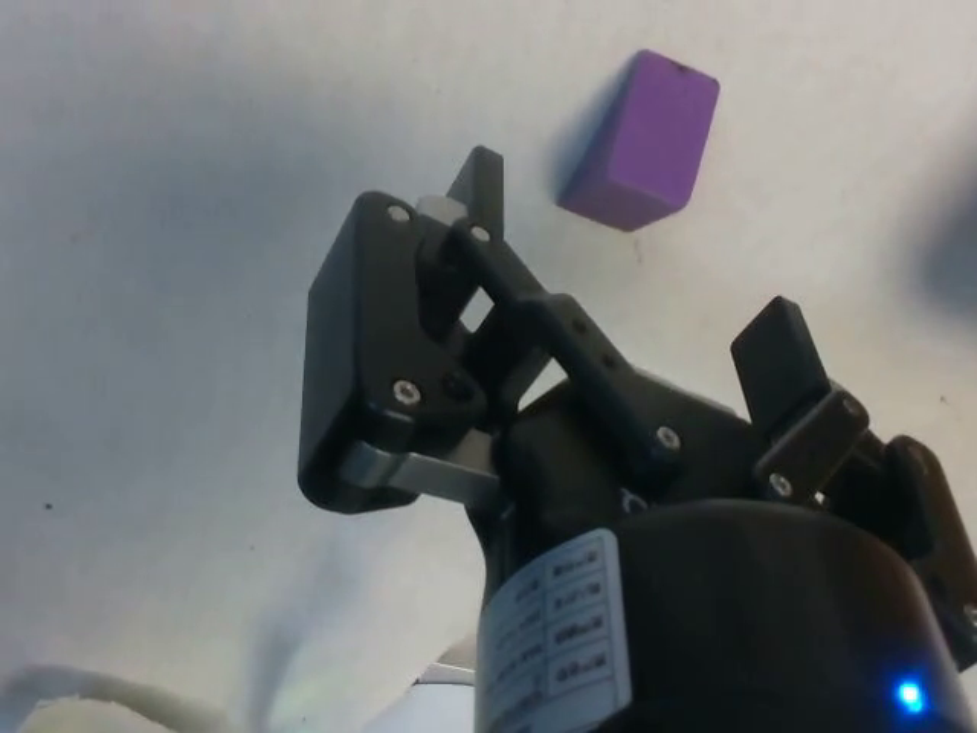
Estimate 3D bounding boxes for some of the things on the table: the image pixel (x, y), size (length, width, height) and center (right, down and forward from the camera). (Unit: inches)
1. purple block: [641, 168]; [2.1, 1.2, 1.2]; [1.9, -2.6, 11.6] in

